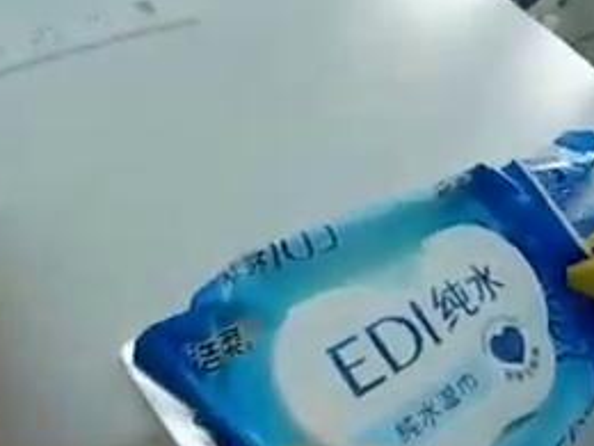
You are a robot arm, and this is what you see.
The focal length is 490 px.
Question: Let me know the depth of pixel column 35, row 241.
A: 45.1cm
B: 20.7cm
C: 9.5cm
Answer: B

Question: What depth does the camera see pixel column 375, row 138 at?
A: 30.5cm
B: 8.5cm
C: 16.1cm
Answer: A

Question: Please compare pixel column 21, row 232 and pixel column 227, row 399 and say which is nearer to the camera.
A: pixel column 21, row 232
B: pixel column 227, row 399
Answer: B

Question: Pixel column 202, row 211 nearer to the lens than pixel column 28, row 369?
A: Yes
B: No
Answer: B

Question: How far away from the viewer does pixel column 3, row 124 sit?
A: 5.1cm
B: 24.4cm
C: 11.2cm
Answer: B

